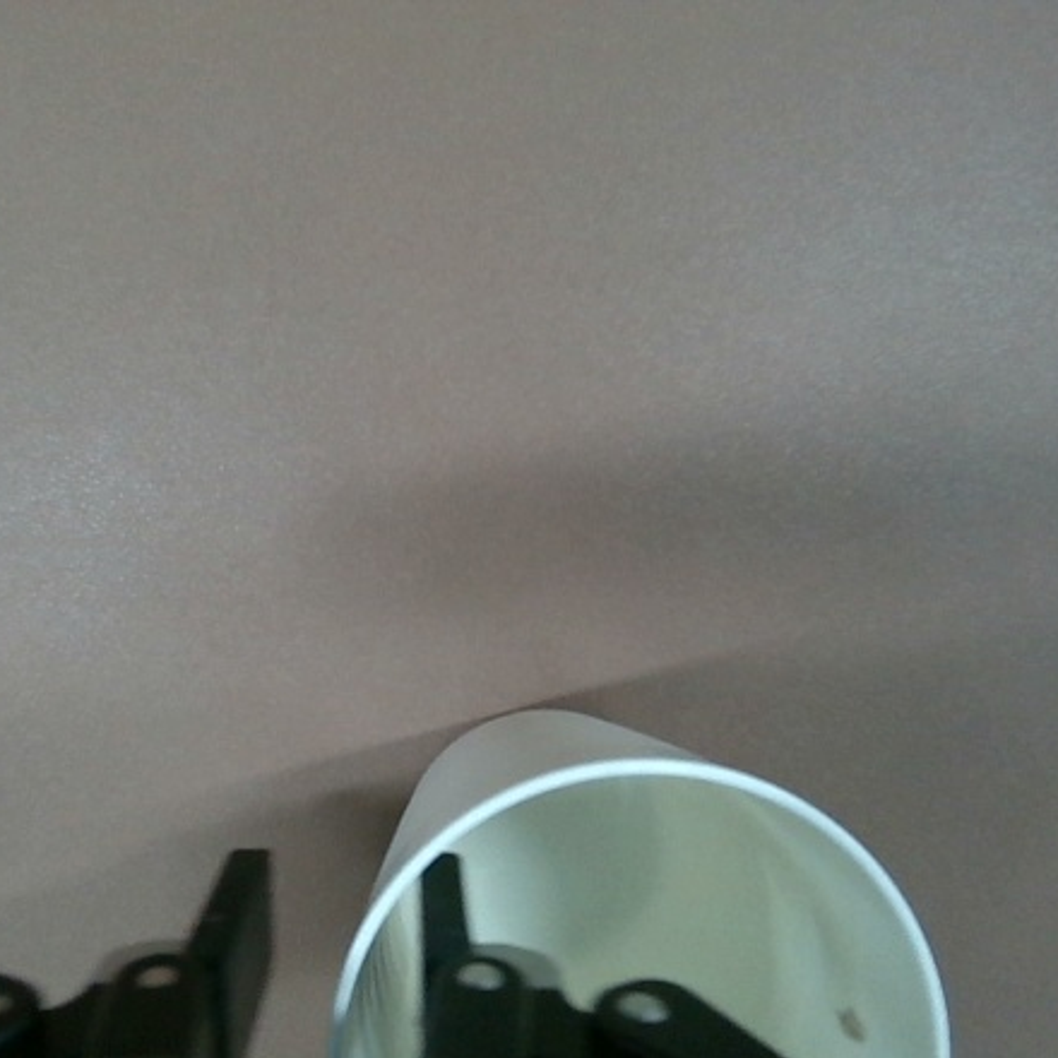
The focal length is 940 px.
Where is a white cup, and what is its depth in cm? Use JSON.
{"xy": [628, 859], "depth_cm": 19.6}
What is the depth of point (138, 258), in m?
0.189
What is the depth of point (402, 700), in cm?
19.5
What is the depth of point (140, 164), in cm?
18.8
